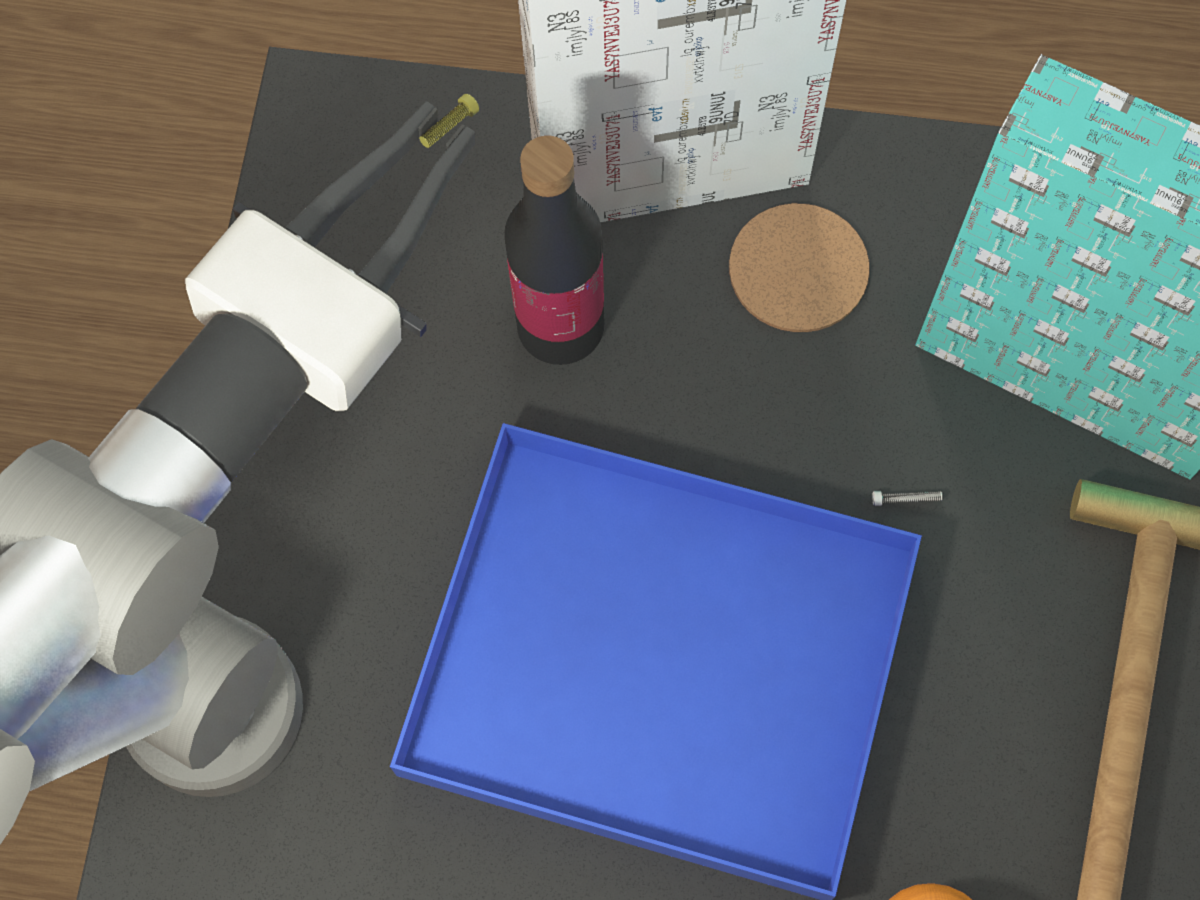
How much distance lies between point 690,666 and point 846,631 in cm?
10.3

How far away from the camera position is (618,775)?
111.6cm

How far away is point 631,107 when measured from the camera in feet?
3.644

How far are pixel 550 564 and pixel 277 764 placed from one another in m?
0.214

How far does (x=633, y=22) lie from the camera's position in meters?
1.023

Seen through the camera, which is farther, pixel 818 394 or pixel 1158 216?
pixel 818 394

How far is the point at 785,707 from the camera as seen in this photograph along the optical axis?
1.129 m

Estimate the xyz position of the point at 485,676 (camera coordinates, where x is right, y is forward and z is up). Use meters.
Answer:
(-0.073, 1.138, -0.145)

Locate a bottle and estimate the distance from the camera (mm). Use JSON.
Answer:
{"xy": [555, 258], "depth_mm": 1071}

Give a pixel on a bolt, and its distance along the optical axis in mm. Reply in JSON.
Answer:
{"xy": [904, 497], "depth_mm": 1171}

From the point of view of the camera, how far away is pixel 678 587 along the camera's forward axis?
115.6 cm

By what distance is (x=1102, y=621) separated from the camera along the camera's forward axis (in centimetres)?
114.8

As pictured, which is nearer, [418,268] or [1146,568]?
[1146,568]

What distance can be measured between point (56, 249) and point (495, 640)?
1057mm

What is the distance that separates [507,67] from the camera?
6.754 feet

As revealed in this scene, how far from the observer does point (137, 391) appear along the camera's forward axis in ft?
6.326

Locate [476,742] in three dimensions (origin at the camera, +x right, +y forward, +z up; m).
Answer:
(-0.078, 1.124, -0.184)

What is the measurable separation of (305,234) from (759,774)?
0.439 m

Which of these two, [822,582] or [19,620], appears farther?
[822,582]
